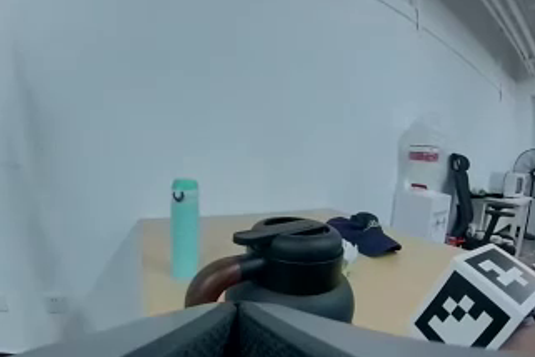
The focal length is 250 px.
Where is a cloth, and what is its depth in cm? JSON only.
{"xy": [360, 229], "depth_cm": 80.4}
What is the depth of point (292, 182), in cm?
135.6
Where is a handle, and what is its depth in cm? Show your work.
Location: (230, 271)
Edge pixels: (186, 300), (252, 255)
Size in pixels = √((252 − 186)² + (300 − 255)²) = 80 px
Physical size ≈ 6.7 cm
Depth = focal length × physical size / size in pixels = 250 × 6.7 / 80 = 20.9 cm
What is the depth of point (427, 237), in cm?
149.3
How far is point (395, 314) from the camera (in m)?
0.411
